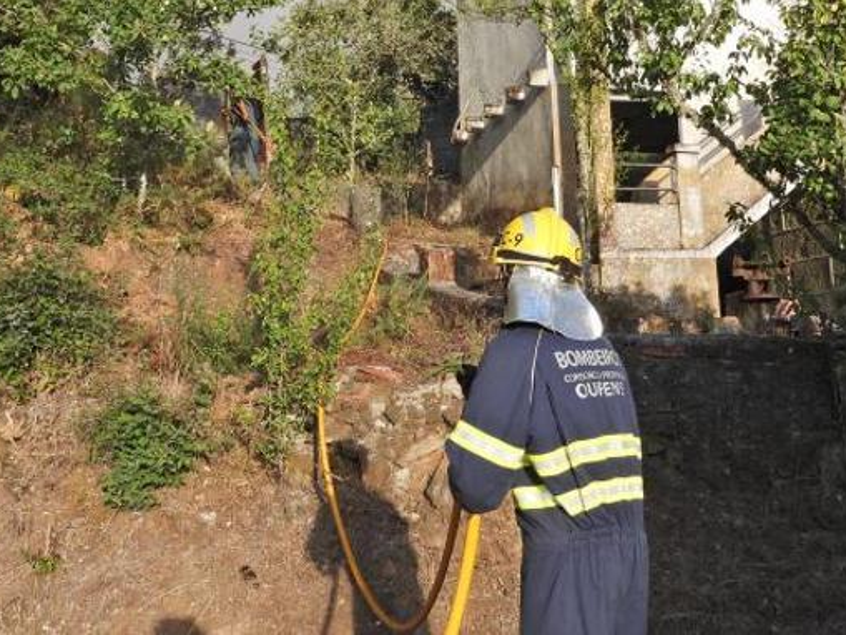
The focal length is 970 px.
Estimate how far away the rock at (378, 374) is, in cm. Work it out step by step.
Edge pixels: (358, 372), (401, 375)
Actual size ≈ 32.0 cm
Size in the image = √((401 - 358)² + (375 - 372)²) = 43 px
Depth = focal length × actual size / size in the image = 970 × 32.0 / 43 = 721.9 cm
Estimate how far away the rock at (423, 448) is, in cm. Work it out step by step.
Edge pixels: (396, 462), (445, 438)
Actual size ≈ 36.5 cm
Size in the image = √((445 - 396)² + (462 - 438)²) = 55 px
Depth = focal length × actual size / size in the image = 970 × 36.5 / 55 = 643.7 cm
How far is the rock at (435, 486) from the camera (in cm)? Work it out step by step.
Edge pixels: (438, 461), (445, 507)
Actual size ≈ 29.8 cm
Size in the image = √((445 - 438)² + (507 - 461)²) = 47 px
Depth = focal length × actual size / size in the image = 970 × 29.8 / 47 = 615.0 cm
